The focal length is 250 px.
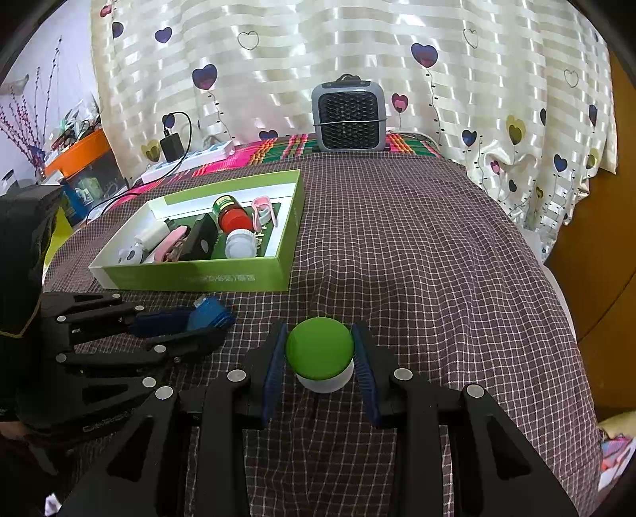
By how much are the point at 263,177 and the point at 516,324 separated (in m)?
0.291

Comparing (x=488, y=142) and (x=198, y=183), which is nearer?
(x=198, y=183)

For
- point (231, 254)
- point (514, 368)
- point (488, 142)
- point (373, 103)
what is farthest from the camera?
point (488, 142)

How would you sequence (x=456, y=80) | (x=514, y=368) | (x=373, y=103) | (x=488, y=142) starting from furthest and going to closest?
(x=488, y=142), (x=456, y=80), (x=373, y=103), (x=514, y=368)

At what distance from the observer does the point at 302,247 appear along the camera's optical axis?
218 millimetres

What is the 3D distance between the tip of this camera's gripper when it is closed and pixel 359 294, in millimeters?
56

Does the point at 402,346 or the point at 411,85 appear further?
the point at 411,85

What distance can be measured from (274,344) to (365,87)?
37.4 cm

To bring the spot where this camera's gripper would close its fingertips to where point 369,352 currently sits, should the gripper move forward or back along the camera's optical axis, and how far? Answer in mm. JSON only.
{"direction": "back", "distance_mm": 37}

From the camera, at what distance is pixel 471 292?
157 millimetres

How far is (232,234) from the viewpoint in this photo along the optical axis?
198 millimetres

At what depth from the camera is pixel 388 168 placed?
13.10 inches

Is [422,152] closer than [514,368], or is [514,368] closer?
[514,368]

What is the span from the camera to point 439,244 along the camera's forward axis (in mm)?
203

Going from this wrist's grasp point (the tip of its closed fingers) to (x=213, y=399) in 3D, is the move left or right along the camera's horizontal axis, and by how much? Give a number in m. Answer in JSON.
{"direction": "left", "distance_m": 0.033}

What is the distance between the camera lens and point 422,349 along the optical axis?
137 mm

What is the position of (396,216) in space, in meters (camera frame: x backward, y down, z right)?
(-0.239, -0.052, 0.083)

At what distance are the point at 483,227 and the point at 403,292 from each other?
128 millimetres

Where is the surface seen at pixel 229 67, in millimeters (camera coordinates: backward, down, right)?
(-384, -444, -194)

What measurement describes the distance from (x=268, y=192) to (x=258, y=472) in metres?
0.274

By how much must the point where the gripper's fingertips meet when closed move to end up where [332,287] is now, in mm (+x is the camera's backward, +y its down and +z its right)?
(-49, -21, 11)

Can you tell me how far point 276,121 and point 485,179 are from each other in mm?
560

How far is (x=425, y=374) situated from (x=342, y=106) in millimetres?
371

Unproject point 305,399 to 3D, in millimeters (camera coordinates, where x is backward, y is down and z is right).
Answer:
(-123, 75, -6)

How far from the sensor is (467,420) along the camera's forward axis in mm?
53

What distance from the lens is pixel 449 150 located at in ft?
1.543

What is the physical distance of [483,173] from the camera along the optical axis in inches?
19.86
